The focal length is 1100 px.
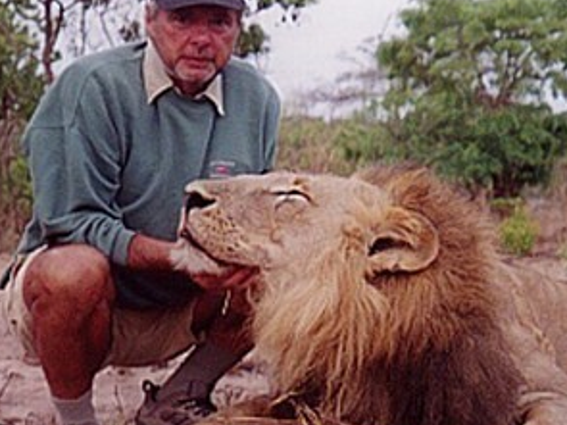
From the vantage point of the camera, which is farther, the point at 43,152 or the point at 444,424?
the point at 43,152

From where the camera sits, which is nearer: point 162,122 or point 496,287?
point 496,287

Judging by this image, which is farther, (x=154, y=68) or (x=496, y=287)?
(x=154, y=68)

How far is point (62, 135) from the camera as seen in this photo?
10.2 ft

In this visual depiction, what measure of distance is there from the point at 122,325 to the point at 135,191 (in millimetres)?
423

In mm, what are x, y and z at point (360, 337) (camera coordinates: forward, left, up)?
(2556, -178, -289)

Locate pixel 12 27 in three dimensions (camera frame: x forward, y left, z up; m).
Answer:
(13.06, 3.20, 2.18)

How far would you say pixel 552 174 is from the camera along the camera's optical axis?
1571 centimetres

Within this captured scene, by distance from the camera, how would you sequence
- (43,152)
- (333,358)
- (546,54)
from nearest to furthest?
(333,358) < (43,152) < (546,54)

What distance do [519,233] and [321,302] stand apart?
7.80 m

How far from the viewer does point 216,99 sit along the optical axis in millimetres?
3411

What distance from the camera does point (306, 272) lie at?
2.61m

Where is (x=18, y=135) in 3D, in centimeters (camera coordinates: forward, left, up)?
(1410, 339, 98)

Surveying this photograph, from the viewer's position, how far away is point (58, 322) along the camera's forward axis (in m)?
2.92

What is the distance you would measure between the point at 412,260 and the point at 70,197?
3.37 ft

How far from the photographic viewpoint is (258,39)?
13378 millimetres

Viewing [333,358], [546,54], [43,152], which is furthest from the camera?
[546,54]

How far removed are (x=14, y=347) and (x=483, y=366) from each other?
3.41 m

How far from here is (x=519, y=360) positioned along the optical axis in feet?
9.44

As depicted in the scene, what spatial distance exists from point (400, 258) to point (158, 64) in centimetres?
112

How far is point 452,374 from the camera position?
260 cm

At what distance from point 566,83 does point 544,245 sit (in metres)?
5.30

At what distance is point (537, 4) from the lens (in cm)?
1632
